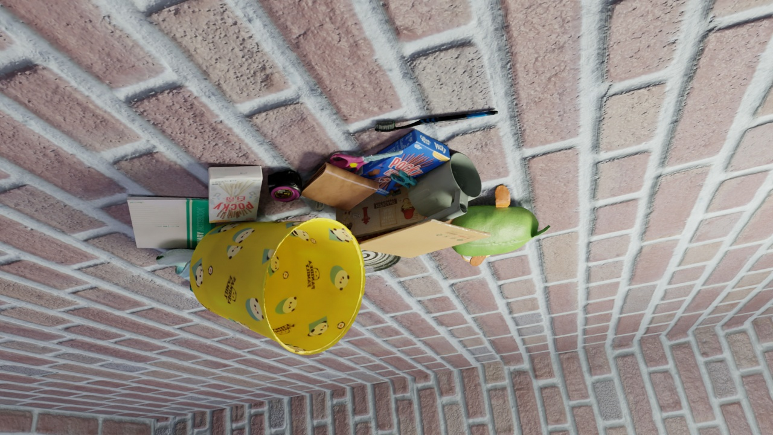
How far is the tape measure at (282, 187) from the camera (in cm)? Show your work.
Edge pixels: (267, 185), (302, 185)
True span parallel to the image plane: about 5.9 cm
Span in the image = 302 - 267 = 35 px
Focal length: about 550 px
Depth = focal length * true span / span in the image = 550 * 5.9 / 35 = 92.7 cm
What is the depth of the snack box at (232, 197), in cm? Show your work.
Edge pixels: (234, 166), (234, 222)
True span parallel to the image plane: about 9.7 cm
Span in the image = 222 - 166 = 56 px
Depth = focal length * true span / span in the image = 550 * 9.7 / 56 = 95.3 cm
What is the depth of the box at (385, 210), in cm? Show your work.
Edge pixels: (335, 219), (408, 197)
True span parallel to the image plane: about 14.4 cm
Span in the image = sqrt((408 - 335)^2 + (219 - 197)^2) = 76 px
Depth = focal length * true span / span in the image = 550 * 14.4 / 76 = 104.2 cm
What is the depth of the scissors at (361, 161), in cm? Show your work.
Edge pixels: (330, 156), (401, 154)
True span parallel to the image plane: about 11.5 cm
Span in the image = sqrt((401 - 330)^2 + (156 - 154)^2) = 71 px
Depth = focal length * true span / span in the image = 550 * 11.5 / 71 = 89.1 cm
